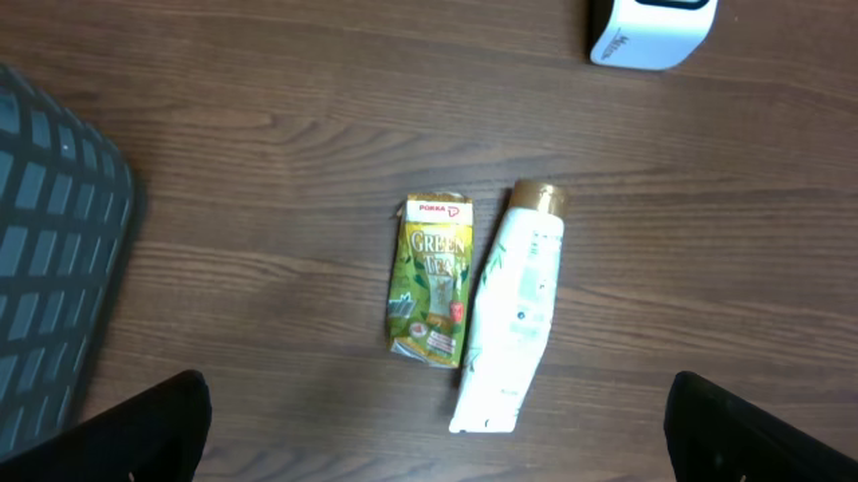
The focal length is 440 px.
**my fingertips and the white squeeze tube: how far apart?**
~265 millimetres

